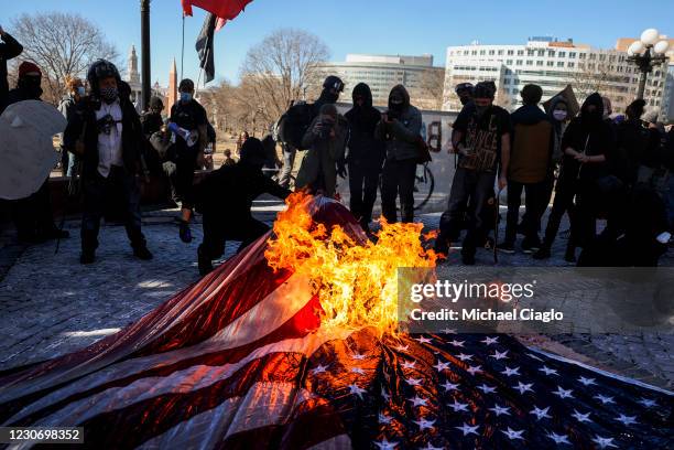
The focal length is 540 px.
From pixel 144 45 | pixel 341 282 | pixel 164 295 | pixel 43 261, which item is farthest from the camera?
pixel 144 45

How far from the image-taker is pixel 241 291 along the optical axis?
330 cm

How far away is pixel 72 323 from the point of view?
4098 millimetres

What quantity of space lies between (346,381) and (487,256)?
14.6ft

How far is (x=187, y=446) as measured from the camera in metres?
2.18

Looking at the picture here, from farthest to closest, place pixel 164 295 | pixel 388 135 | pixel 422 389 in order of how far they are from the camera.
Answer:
1. pixel 388 135
2. pixel 164 295
3. pixel 422 389

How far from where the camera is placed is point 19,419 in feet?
7.84

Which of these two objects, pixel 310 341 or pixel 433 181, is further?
pixel 433 181

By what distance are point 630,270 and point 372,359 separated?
3759 mm

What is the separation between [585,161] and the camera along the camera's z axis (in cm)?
625

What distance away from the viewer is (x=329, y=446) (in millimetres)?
2174

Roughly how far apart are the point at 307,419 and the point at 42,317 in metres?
2.90

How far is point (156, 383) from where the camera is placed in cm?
259

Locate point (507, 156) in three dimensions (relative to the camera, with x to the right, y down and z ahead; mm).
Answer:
(1901, -769, 6020)

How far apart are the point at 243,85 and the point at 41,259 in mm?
41586

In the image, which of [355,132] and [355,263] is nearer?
[355,263]

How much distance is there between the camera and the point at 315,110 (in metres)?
7.42

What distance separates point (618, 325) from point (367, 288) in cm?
262

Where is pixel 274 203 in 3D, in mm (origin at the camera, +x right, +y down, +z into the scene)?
(-1154, -398, 9992)

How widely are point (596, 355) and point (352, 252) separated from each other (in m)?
2.03

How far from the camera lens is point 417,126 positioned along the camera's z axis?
6.88 meters

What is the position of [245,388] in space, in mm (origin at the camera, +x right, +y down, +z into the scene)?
(-437, 777, 2561)

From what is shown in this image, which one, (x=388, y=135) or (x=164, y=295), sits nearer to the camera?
(x=164, y=295)
